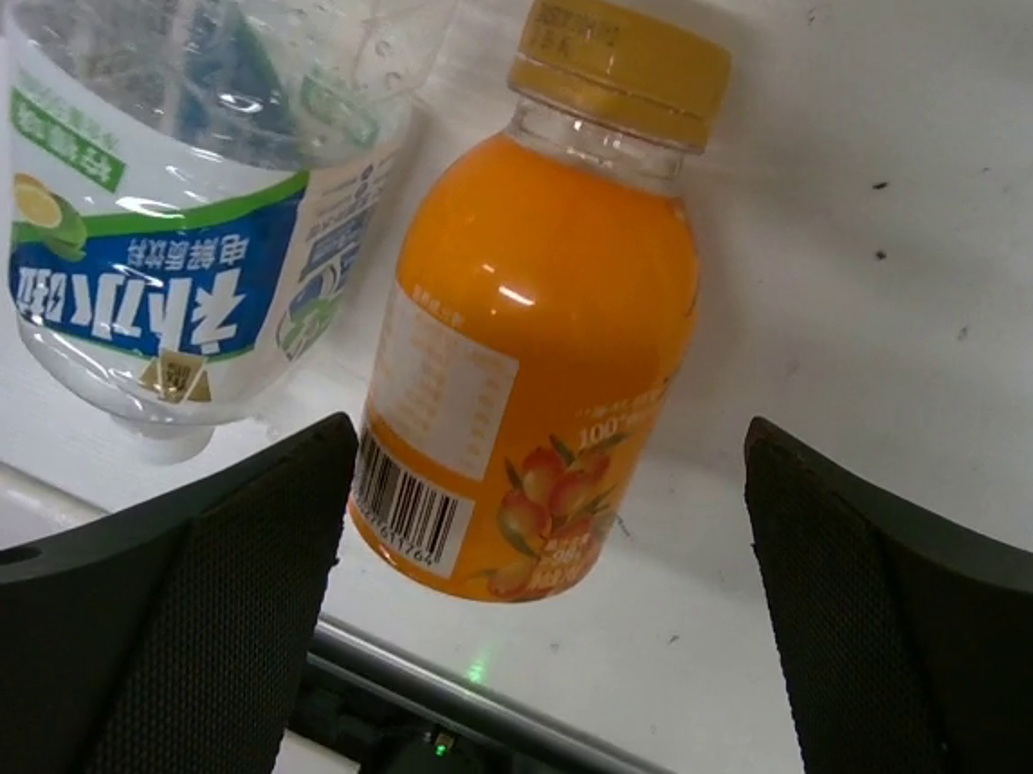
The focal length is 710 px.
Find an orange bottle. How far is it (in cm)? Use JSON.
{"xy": [541, 341], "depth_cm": 12.4}
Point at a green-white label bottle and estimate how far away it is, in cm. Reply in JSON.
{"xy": [172, 233], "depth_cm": 13.4}
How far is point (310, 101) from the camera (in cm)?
18.0
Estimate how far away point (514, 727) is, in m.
0.32
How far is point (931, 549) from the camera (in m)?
0.08
